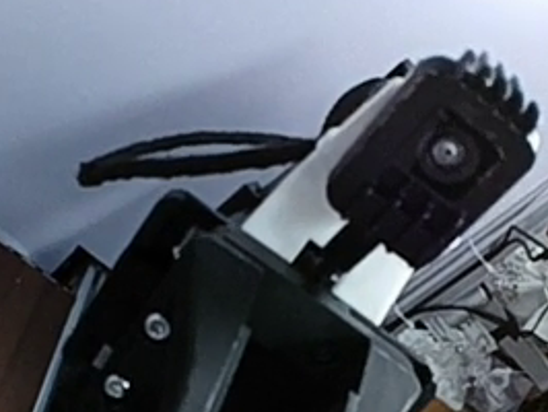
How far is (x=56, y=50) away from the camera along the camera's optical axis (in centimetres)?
66.2

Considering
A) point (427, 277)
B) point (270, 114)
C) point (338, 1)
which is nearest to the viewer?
point (338, 1)

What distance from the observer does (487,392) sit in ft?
2.827

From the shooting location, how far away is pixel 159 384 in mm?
171

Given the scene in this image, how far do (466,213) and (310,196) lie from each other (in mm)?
46

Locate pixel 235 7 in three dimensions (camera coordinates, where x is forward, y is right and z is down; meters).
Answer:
(0.647, -0.034, -0.191)

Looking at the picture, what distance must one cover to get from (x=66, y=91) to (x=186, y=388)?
601 mm

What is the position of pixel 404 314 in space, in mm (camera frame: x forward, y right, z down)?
(787, 152, 123)

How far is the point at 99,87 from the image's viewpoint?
0.683 m

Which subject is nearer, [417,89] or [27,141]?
[417,89]

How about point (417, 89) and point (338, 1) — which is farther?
point (338, 1)

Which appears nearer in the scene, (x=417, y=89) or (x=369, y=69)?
(x=417, y=89)

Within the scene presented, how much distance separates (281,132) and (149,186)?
15.4cm

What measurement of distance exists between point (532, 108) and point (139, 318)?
113 millimetres

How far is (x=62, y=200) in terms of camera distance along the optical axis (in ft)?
2.433

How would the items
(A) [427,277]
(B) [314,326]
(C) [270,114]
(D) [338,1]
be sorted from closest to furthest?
1. (B) [314,326]
2. (D) [338,1]
3. (C) [270,114]
4. (A) [427,277]

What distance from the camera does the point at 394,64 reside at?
672 mm

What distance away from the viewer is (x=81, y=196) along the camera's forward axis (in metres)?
0.741

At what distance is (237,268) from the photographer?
0.565ft

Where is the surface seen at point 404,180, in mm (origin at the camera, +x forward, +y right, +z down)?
(169, 32, -7)

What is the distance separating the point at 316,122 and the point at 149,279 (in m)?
0.521

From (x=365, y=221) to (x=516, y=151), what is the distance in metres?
0.042

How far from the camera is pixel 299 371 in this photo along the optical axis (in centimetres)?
18.9
